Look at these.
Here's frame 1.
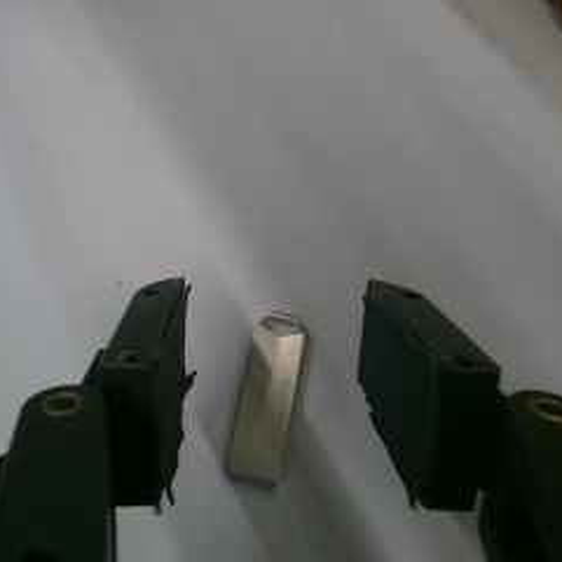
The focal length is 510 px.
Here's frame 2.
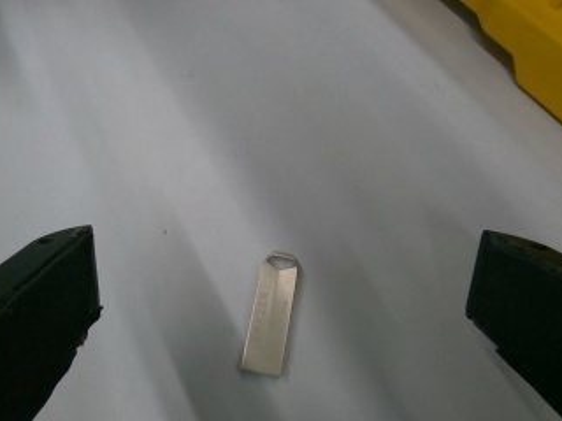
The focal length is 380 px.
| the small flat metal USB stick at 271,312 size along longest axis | 0.04 meters |
